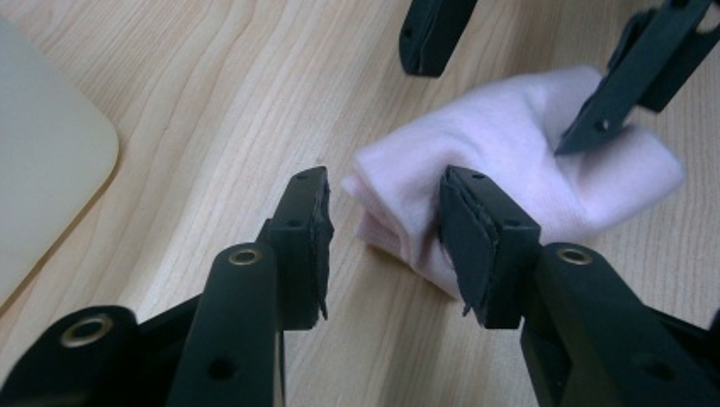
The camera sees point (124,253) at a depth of 139 millimetres.
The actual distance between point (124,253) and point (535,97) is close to 150 millimetres.
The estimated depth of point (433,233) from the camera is 94 millimetres.
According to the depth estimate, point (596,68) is 150 millimetres from the camera.
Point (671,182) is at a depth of 86 millimetres.
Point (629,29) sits 85 millimetres from the camera.
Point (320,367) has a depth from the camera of 114 millimetres.
